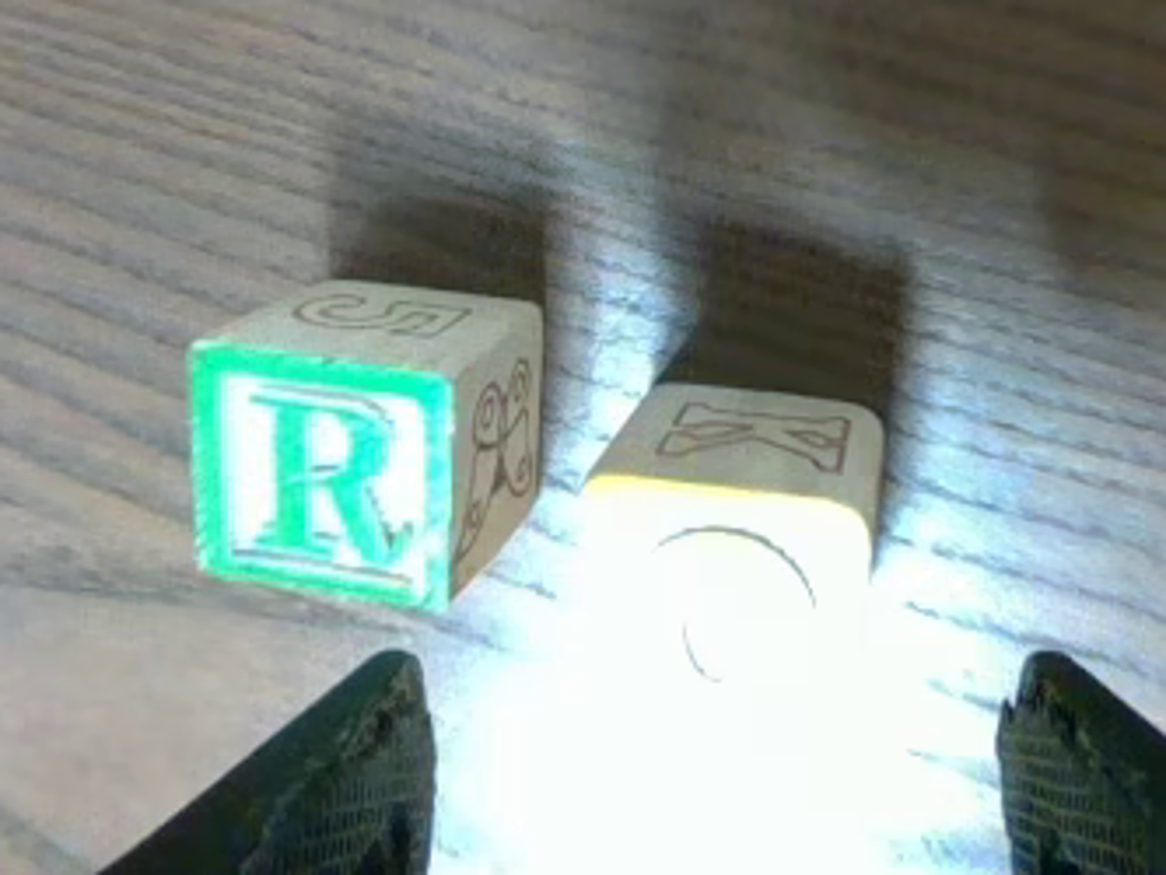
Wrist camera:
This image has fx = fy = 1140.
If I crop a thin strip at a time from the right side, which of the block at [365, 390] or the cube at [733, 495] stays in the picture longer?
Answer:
the block
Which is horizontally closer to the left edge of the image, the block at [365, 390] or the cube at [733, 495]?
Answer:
the block
